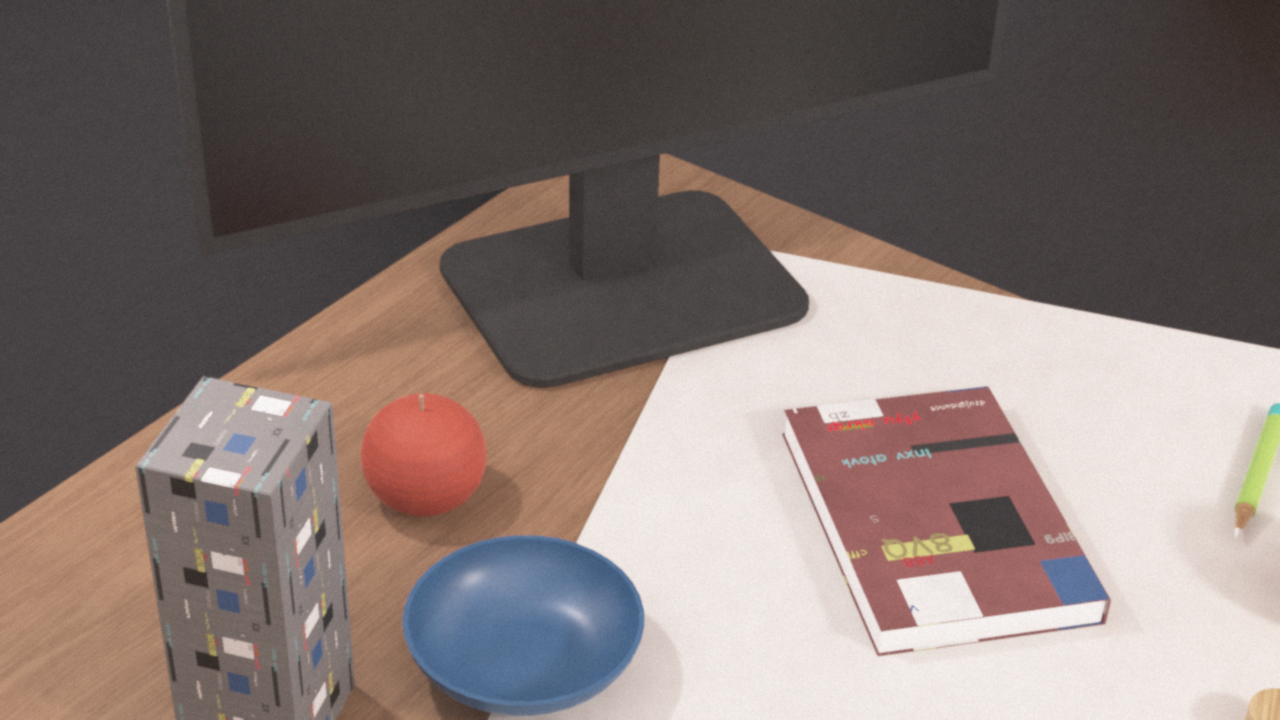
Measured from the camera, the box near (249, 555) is 0.96 metres away.
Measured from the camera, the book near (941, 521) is 1.19 metres away.
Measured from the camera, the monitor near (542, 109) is 1.28 metres away.
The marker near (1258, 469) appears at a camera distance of 1.25 metres.
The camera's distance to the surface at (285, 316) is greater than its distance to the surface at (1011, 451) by 1.42 metres.
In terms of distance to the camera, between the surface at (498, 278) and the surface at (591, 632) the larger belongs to the surface at (498, 278).
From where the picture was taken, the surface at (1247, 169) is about 3.02 metres away.
